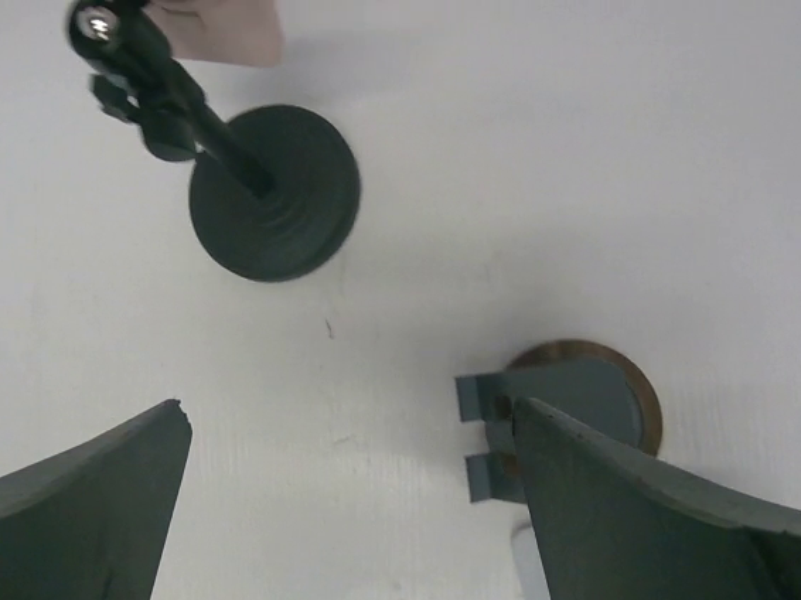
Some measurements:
Input: Which of these is nearer to the robot's fingertips: the pink phone or the black holder at pixel <276, 176>?
Output: The pink phone.
